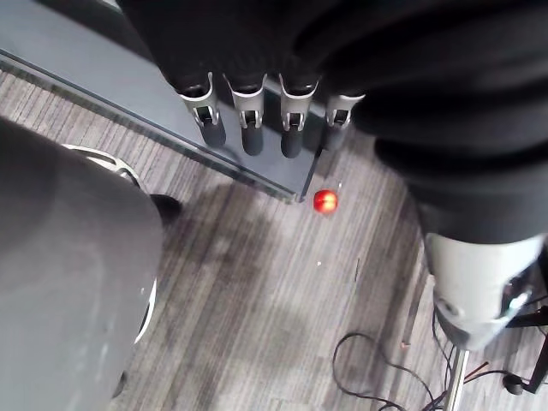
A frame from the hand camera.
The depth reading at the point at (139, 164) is 566 mm.
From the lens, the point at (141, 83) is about 446 mm away.
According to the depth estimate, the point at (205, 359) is 603 mm from the camera.
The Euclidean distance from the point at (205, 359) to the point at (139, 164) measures 464 mm.
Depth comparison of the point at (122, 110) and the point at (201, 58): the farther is the point at (122, 110).
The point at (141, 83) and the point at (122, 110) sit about 57 mm from each other.
